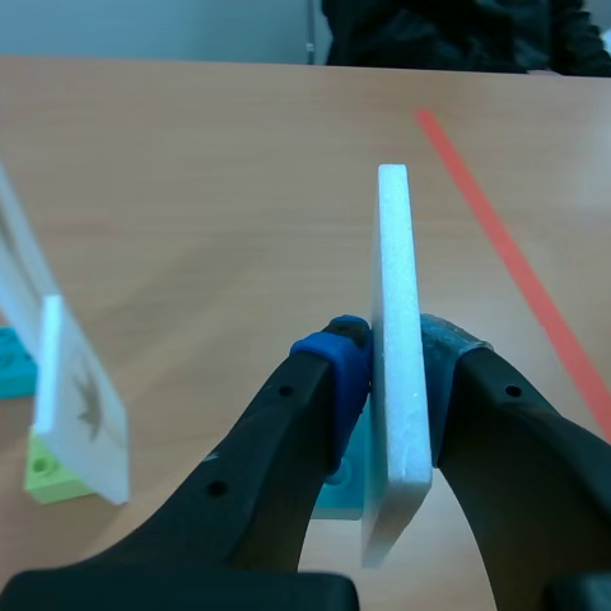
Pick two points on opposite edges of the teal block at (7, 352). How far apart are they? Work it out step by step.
Real span ≈ 3.5 cm
Edge pixels: (7, 327), (7, 397)
Span in pixels = 397 - 327 = 70 px
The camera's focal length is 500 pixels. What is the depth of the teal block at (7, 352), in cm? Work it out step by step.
Depth = focal length · real span / span in pixels = 500 · 3.5 / 70 = 25.0 cm
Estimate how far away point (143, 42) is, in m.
0.876
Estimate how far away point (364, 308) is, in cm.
31.9
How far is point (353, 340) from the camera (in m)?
0.135
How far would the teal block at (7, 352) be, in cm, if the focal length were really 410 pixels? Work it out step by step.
Depth = focal length · real span / span in pixels = 410 · 3.5 / 70 = 20.5 cm
